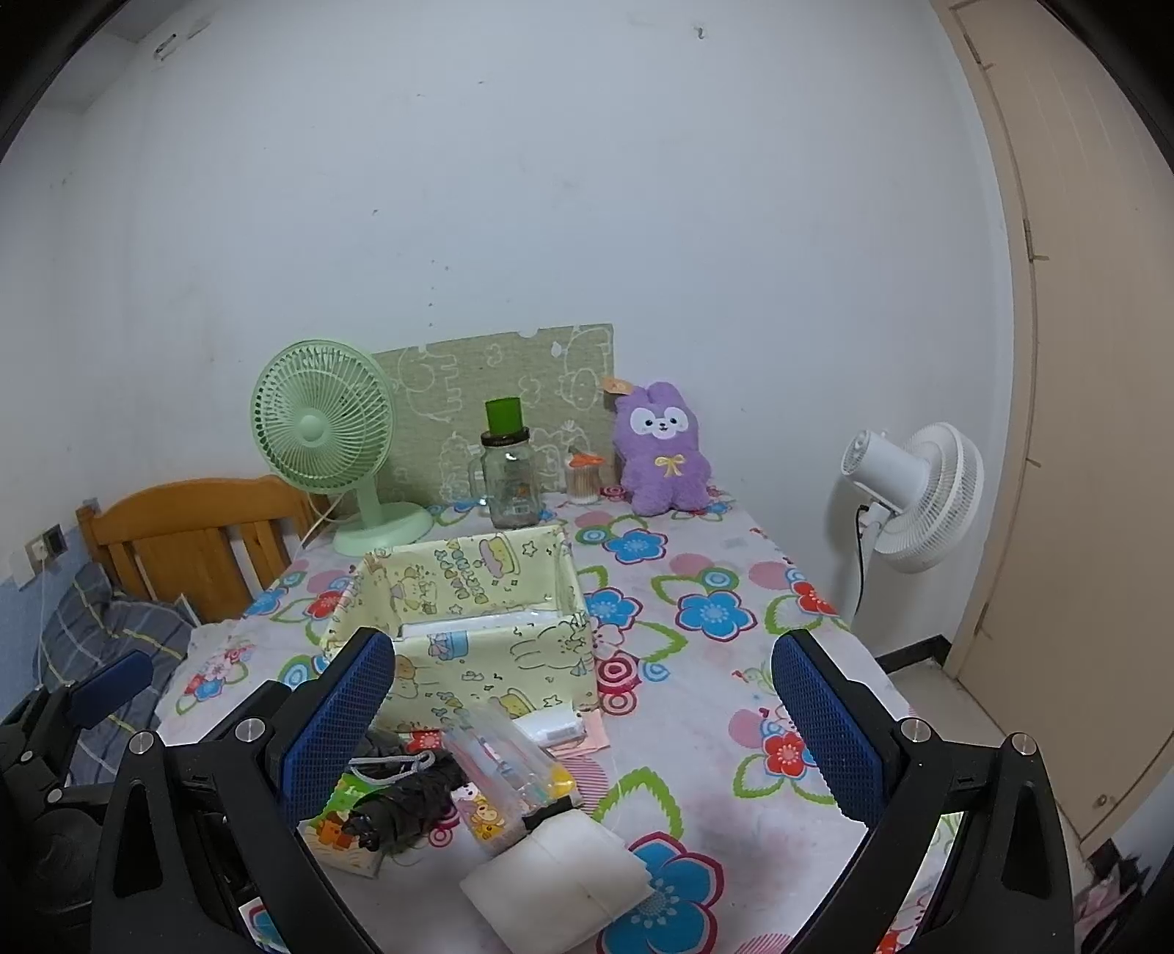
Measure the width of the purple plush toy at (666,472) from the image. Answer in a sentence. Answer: Width-wise, the purple plush toy at (666,472) comes in at 11.8 cm.
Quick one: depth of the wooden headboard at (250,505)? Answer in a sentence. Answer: The wooden headboard at (250,505) lies at roughly 71.6 cm from the camera.
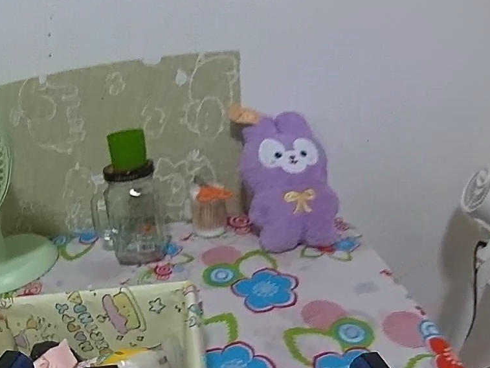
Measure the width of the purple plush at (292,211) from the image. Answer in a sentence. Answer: Width-wise, the purple plush at (292,211) comes in at 11.5 cm.
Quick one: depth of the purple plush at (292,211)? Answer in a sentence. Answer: The purple plush at (292,211) lies at roughly 54.1 cm from the camera.
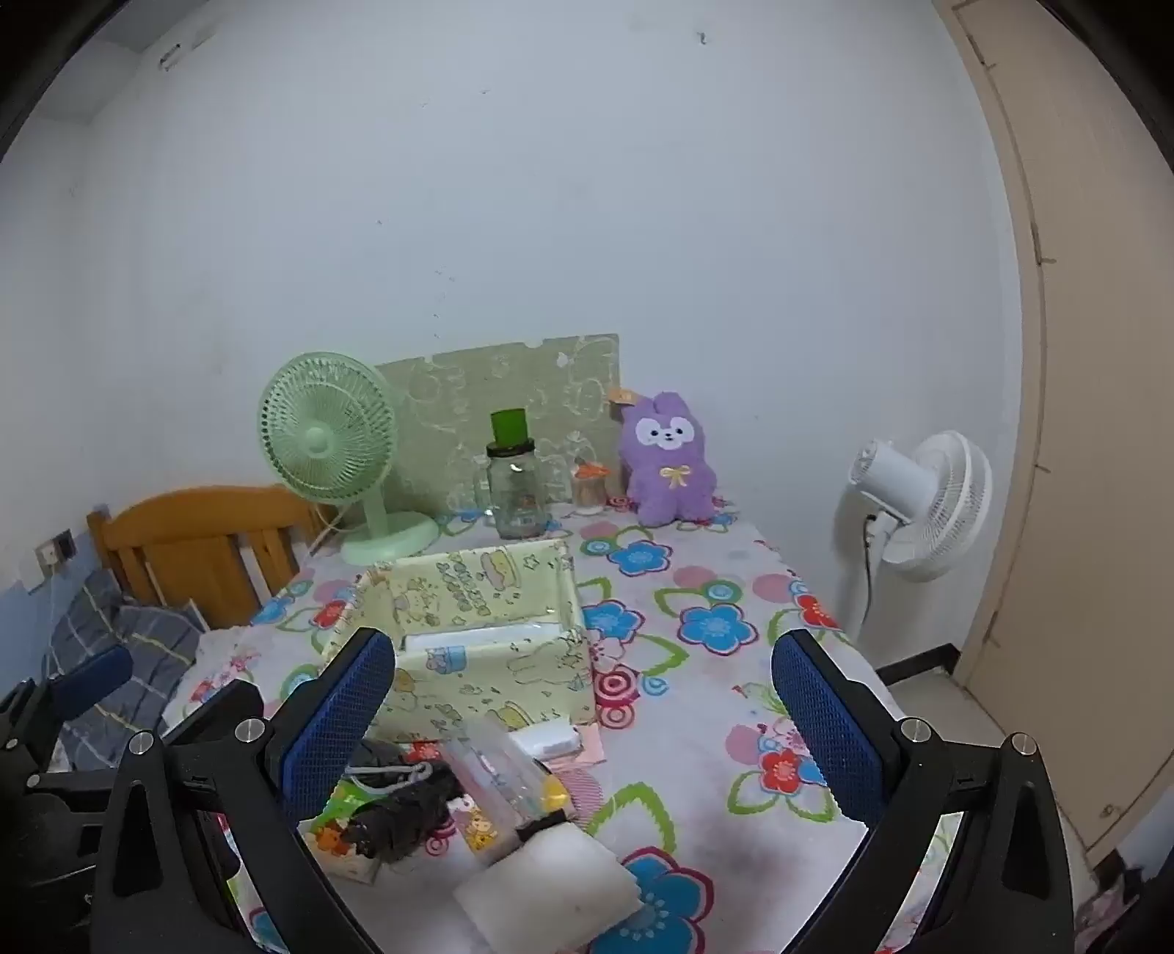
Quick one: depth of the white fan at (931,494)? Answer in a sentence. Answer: The white fan at (931,494) lies at roughly 60.7 cm from the camera.
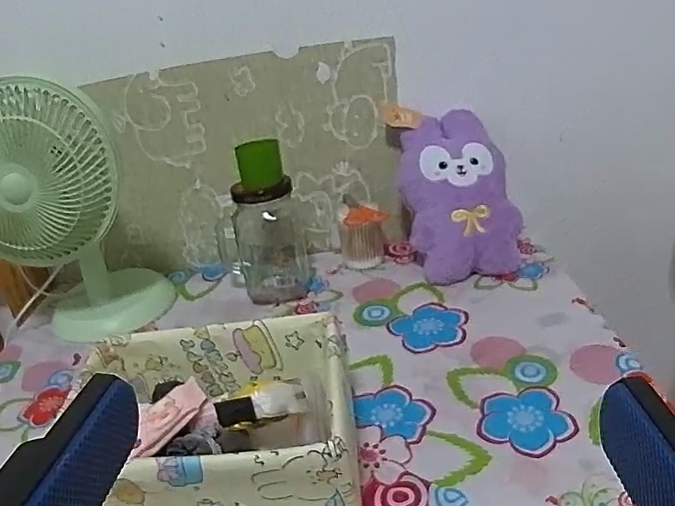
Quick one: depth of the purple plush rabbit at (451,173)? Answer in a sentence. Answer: The purple plush rabbit at (451,173) lies at roughly 66.3 cm from the camera.
